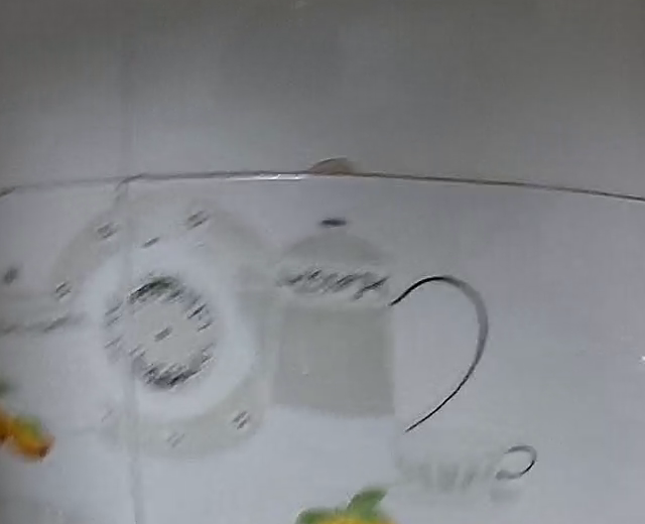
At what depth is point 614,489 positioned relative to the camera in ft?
0.987

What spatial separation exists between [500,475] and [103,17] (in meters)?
0.344

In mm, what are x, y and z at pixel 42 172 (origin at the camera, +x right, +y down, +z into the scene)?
(-164, -60, 344)

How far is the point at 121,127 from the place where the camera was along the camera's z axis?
1.095 ft

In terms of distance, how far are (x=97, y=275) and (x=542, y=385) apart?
9.97 inches

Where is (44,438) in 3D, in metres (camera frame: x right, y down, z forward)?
(-0.178, 0.107, 0.357)

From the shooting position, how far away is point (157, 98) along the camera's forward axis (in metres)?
0.329

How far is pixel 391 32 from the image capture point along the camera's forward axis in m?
0.307

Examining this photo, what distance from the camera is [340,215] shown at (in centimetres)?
31.8

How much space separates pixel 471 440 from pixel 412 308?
77 millimetres

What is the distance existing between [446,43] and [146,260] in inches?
7.80

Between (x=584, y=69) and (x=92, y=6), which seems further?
(x=92, y=6)

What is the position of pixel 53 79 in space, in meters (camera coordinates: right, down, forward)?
(-0.157, -0.117, 0.339)

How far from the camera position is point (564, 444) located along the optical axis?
1.000 ft

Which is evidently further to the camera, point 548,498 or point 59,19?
point 59,19

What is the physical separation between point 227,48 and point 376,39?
79 millimetres

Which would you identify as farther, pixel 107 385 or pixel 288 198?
pixel 107 385

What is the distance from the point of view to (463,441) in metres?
0.314

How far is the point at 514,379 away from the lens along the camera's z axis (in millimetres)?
308

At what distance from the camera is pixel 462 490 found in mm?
316

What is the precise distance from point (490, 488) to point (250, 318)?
160 millimetres
